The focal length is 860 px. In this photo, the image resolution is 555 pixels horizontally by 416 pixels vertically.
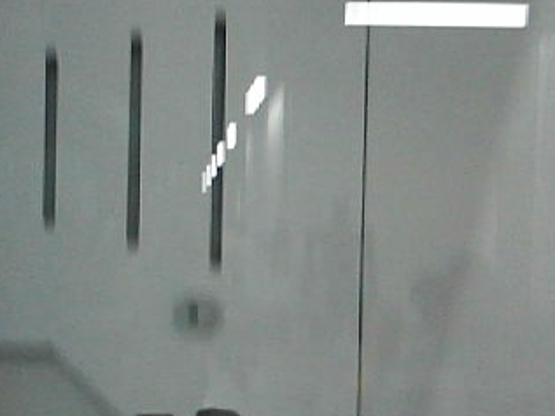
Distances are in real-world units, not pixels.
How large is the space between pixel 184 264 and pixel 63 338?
6.79 inches

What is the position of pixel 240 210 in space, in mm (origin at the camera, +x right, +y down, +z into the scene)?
(-44, 3, 1068)

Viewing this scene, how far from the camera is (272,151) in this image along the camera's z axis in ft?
3.533

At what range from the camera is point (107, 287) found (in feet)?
3.409

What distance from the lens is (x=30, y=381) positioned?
1.038m

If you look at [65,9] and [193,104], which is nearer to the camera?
[65,9]

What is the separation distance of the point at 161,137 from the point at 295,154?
0.164 metres

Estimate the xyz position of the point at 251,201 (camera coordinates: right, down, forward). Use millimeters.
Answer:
(-31, -8, 1070)

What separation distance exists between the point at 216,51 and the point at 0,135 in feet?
1.025

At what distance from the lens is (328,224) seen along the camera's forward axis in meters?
1.084

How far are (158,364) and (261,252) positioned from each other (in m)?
0.187

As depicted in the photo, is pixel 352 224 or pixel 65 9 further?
pixel 352 224

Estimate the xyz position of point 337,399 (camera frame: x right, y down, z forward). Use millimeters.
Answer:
(74, 236, 1074)

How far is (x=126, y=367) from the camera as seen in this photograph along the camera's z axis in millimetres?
1039

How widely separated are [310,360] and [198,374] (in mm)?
139

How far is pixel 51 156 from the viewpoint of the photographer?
1041 millimetres

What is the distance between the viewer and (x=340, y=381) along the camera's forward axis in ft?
3.524

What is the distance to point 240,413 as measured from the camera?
1.052 m

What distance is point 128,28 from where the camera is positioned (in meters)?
0.881

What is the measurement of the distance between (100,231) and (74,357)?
6.21 inches
